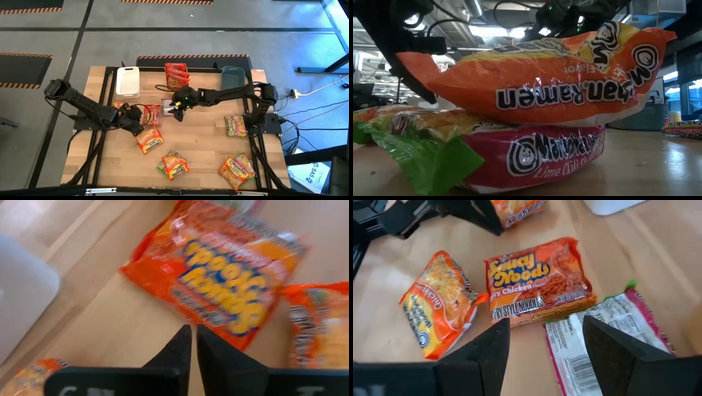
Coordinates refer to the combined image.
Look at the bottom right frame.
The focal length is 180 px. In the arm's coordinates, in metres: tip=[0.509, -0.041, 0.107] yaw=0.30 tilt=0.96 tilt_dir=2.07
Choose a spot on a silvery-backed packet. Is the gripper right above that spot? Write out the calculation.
Silvery-backed packet: pixel (567, 347)
Going straight down, the gripper lands at: (559, 359)
Offset right in the picture ≈ 0.010 m
Offset up in the picture ≈ 0.011 m
Picture right, in the arm's axes = (cos(yaw), sin(yaw)) = (cos(0.30), sin(0.30)) = (0.955, 0.296)
Picture up, in the arm's axes = (-sin(yaw), cos(yaw)) = (-0.296, 0.955)
Move = offset right × picture right + offset up × picture up = 0.010 × (0.955, 0.296) + 0.011 × (-0.296, 0.955) = (0.006, 0.013) m
Goal = tip + move = (0.509, -0.041) + (0.006, 0.013) = (0.515, -0.028) m
Distance to move = √(0.006² + 0.013²) = 0.014 m
Lined up (within 0.02 m)? 0.014 < 0.02, so yes
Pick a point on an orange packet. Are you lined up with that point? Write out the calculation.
Orange packet: pixel (440, 309)
Going straight down, the gripper lands at: (559, 359)
Offset right in the picture ≈ -0.151 m
Offset up in the picture ≈ 0.072 m
Picture right, in the arm's axes = (cos(yaw), sin(yaw)) = (cos(0.30), sin(0.30)) = (0.955, 0.296)
Picture up, in the arm's axes = (-sin(yaw), cos(yaw)) = (-0.296, 0.955)
Move = offset right × picture right + offset up × picture up = -0.151 × (0.955, 0.296) + 0.072 × (-0.296, 0.955) = (-0.166, 0.024) m
Goal = tip + move = (0.509, -0.041) + (-0.166, 0.024) = (0.343, -0.017) m
Distance to move = √((-0.166)² + 0.024²) = 0.168 m
Lined up (within 0.02 m)? 0.168 ≥ 0.02, so no
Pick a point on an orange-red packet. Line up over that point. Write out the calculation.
Orange-red packet: pixel (538, 278)
Going straight down, the gripper lands at: (559, 359)
Offset right in the picture ≈ -0.015 m
Offset up in the picture ≈ 0.094 m
Picture right, in the arm's axes = (cos(yaw), sin(yaw)) = (cos(0.30), sin(0.30)) = (0.955, 0.296)
Picture up, in the arm's axes = (-sin(yaw), cos(yaw)) = (-0.296, 0.955)
Move = offset right × picture right + offset up × picture up = -0.015 × (0.955, 0.296) + 0.094 × (-0.296, 0.955) = (-0.042, 0.085) m
Goal = tip + move = (0.509, -0.041) + (-0.042, 0.085) = (0.467, 0.044) m
Distance to move = √((-0.042)² + 0.085²) = 0.095 m
Lined up before moving (within 0.02 m)? 0.095 ≥ 0.02, so no
